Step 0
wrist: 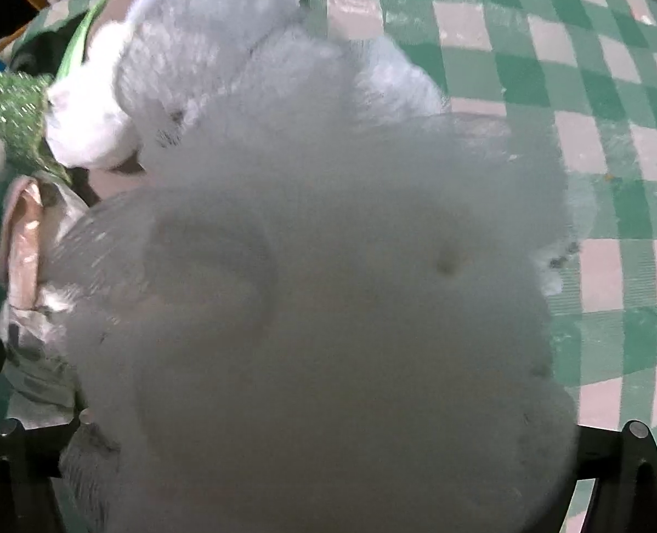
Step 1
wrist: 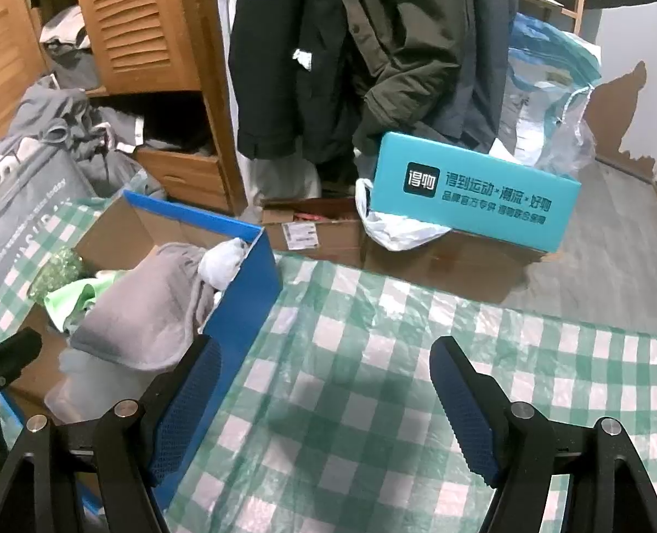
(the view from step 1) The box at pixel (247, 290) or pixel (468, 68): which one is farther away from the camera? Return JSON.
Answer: {"result": "pixel (468, 68)"}
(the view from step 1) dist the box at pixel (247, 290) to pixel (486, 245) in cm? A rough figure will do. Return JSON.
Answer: {"result_cm": 43}
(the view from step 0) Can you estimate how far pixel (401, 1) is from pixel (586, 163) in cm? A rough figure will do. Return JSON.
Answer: {"result_cm": 13}
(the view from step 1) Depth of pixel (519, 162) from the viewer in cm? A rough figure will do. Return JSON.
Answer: {"result_cm": 47}
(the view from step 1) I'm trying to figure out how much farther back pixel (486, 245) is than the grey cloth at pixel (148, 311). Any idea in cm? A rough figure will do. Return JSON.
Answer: {"result_cm": 30}
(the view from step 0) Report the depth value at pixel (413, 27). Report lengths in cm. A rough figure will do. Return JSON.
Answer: {"result_cm": 14}
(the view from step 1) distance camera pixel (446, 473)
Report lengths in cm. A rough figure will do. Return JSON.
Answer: {"result_cm": 28}
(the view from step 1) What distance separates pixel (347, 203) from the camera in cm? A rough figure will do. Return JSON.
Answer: {"result_cm": 83}
